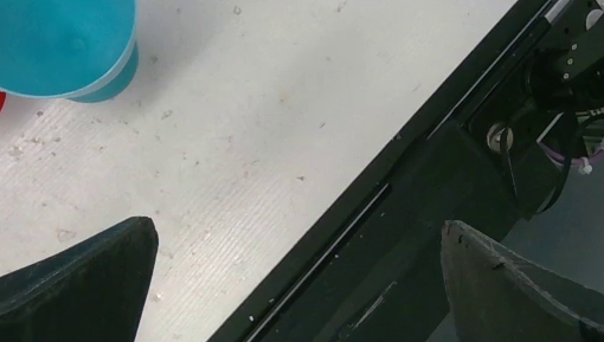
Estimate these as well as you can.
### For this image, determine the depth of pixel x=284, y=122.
Depth: 17.4 inches.

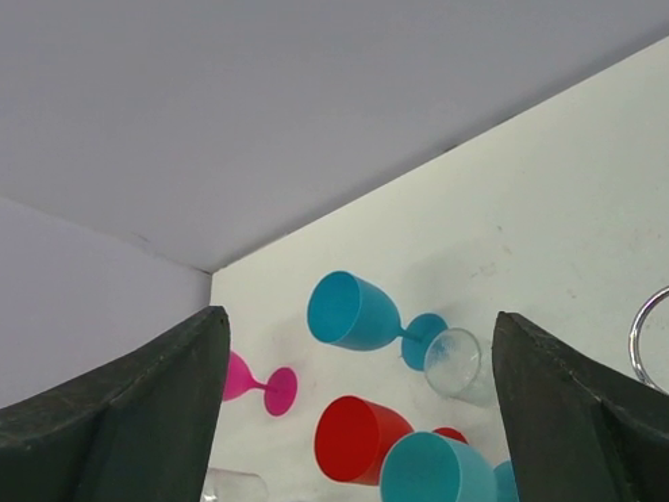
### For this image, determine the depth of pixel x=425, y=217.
Depth: 32.6 inches.

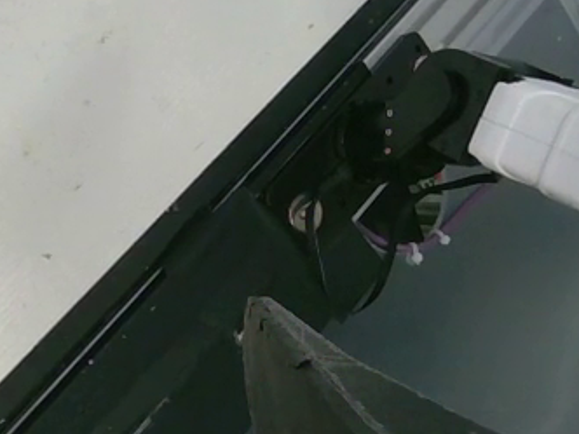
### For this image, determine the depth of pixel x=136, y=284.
Depth: 20.6 inches.

